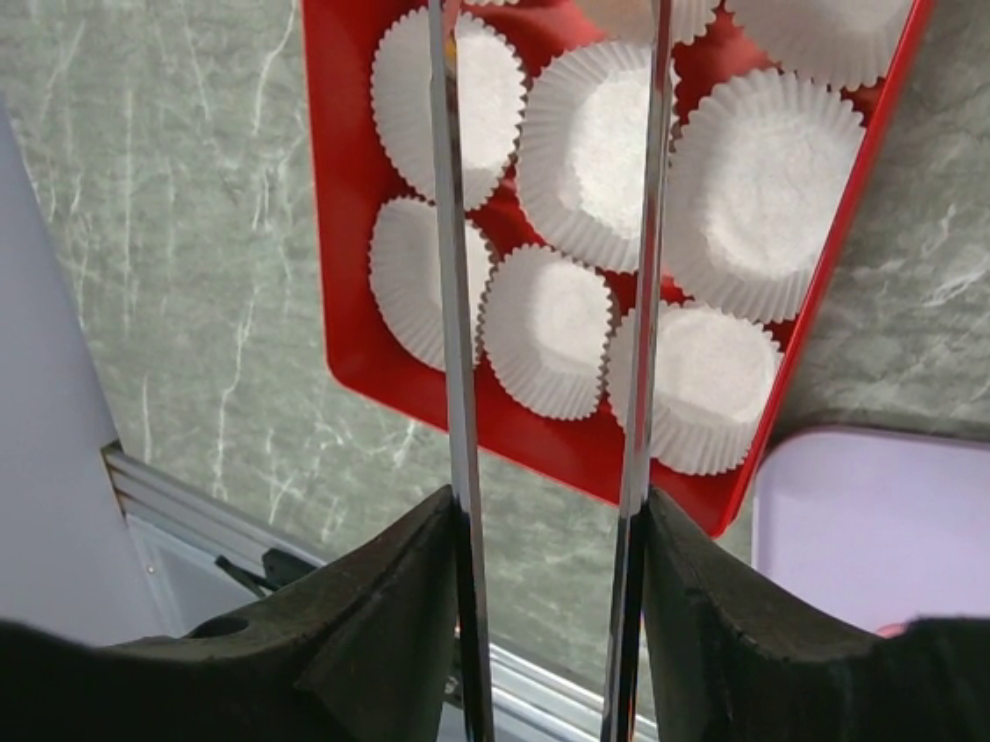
Prompt: Work out how far the gripper fingertips are from the red box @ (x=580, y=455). No need to be exact.
Response: 158 millimetres.

